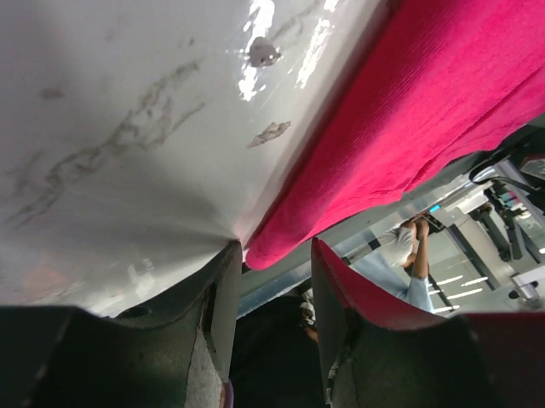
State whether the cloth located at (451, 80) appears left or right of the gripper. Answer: Right
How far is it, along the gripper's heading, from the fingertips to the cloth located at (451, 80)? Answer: 1.8 cm
